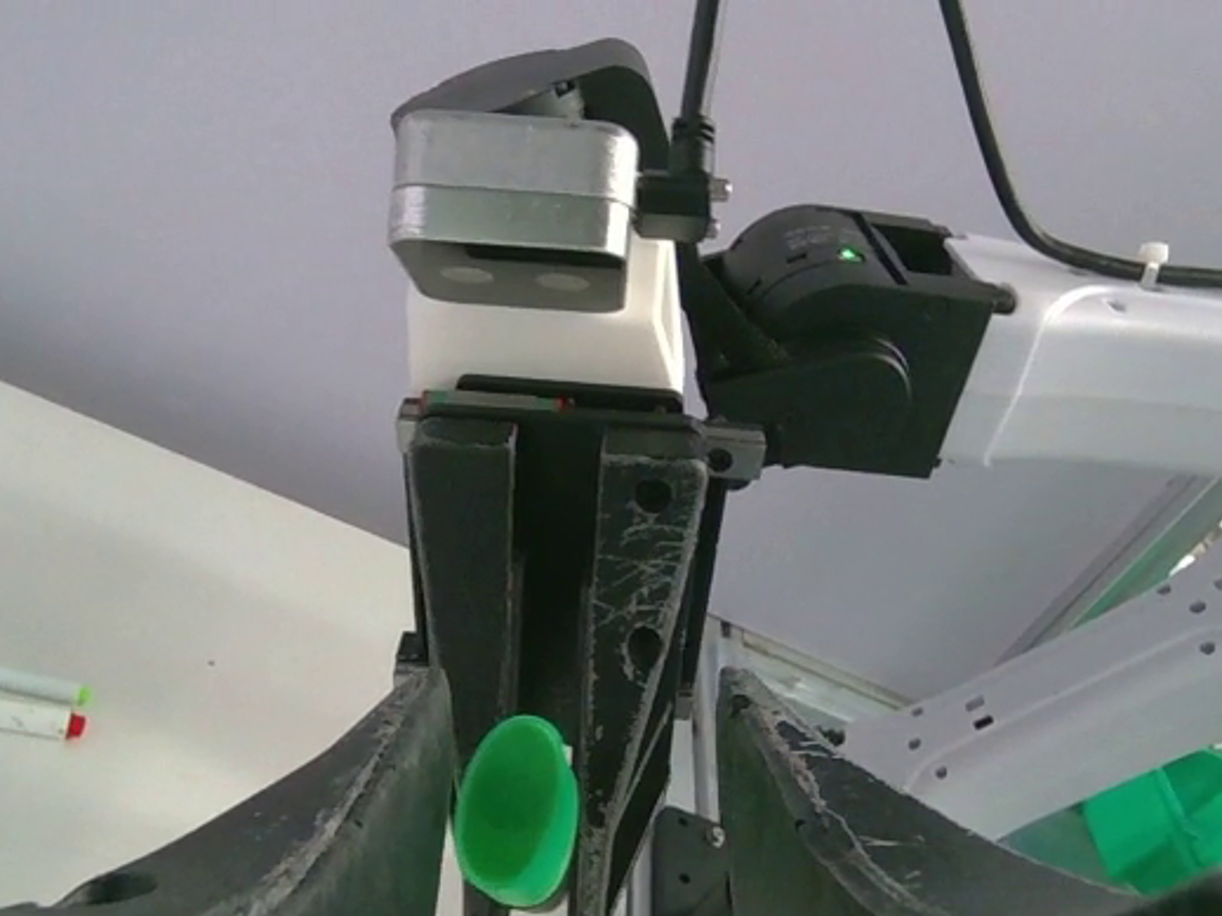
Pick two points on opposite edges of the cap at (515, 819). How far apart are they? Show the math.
Actual size: about 3.3 cm
Edges: (515, 717), (515, 907)
Size in pixels = 907 - 717 = 190 px
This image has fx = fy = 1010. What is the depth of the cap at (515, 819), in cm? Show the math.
Depth = focal length * actual size / size in pixels = 1010 * 3.3 / 190 = 17.5 cm
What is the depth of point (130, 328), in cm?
65.7
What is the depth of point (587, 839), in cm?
20.6
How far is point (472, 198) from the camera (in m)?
0.172
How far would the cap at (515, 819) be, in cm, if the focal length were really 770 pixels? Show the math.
Depth = focal length * actual size / size in pixels = 770 * 3.3 / 190 = 13.4 cm
